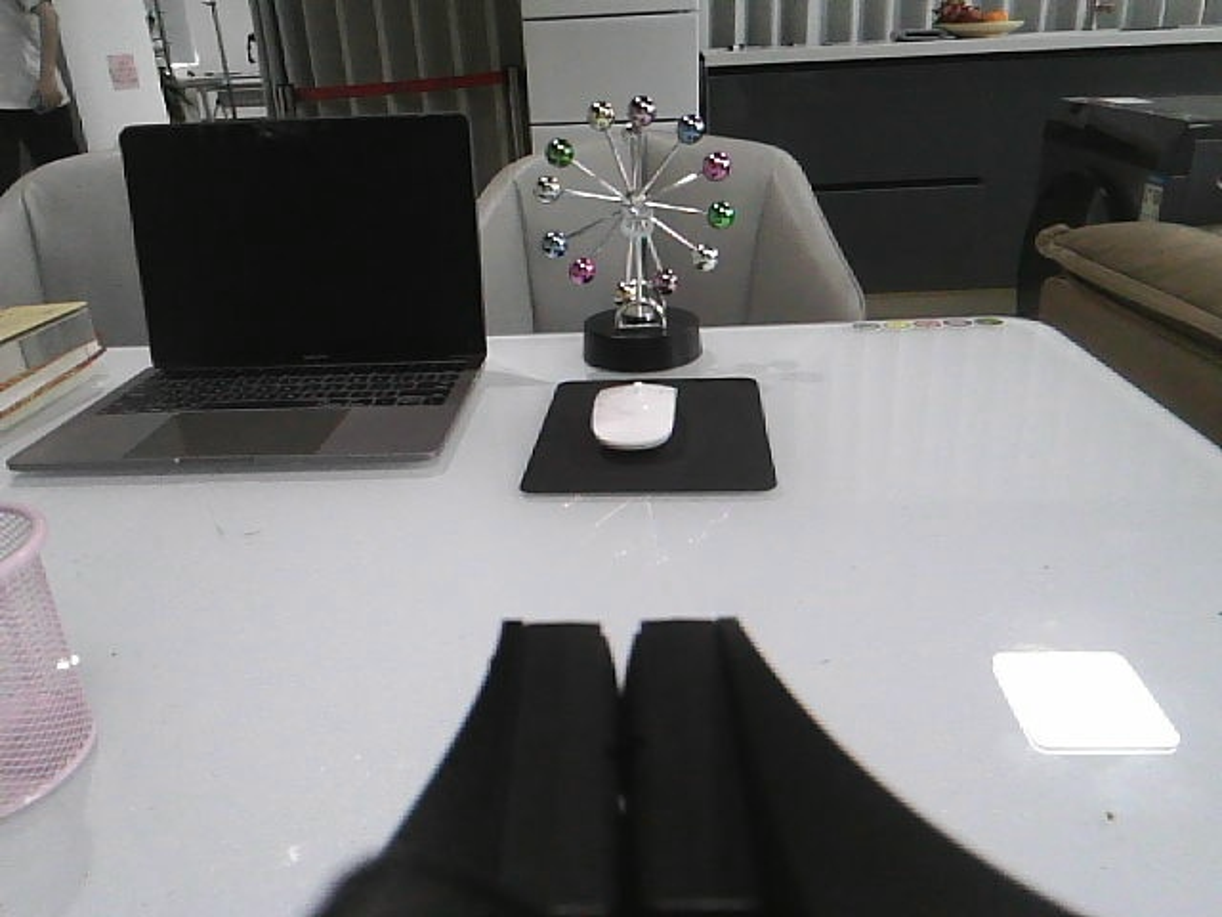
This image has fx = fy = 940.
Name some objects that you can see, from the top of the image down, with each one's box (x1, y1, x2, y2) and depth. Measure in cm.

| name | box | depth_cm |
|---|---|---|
| colorful ball sculpture | [535, 96, 737, 329] | 77.4 |
| black laptop | [8, 113, 487, 470] | 82.1 |
| gray chair | [479, 126, 865, 334] | 98.5 |
| gray chair | [0, 151, 147, 346] | 117.5 |
| brown cushion | [1037, 222, 1222, 340] | 132.4 |
| black mouse pad | [521, 378, 775, 493] | 65.5 |
| white computer mouse | [590, 382, 678, 451] | 64.6 |
| white square sticky note | [993, 651, 1180, 755] | 39.3 |

